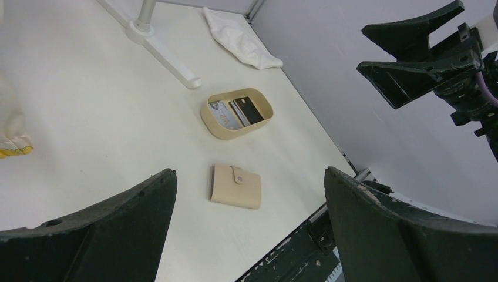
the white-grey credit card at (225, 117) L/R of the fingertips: left
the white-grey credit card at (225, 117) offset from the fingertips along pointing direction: 0.333 m
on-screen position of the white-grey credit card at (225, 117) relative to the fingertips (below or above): above
